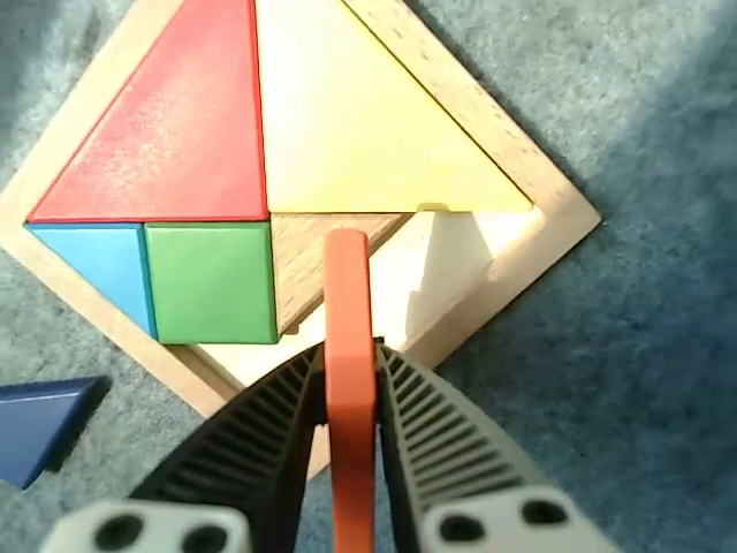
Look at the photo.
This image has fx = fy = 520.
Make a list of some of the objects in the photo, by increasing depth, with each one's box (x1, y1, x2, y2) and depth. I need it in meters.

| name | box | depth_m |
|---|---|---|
| yellow triangle block | [256, 0, 531, 213] | 0.129 |
| red triangle block | [29, 0, 267, 222] | 0.133 |
| wooden puzzle tray | [0, 0, 600, 416] | 0.138 |
| natural wood triangle block | [272, 213, 404, 332] | 0.139 |
| green square block | [145, 222, 278, 344] | 0.144 |
| light blue triangle block | [26, 224, 157, 338] | 0.144 |
| dark blue block | [0, 378, 101, 488] | 0.162 |

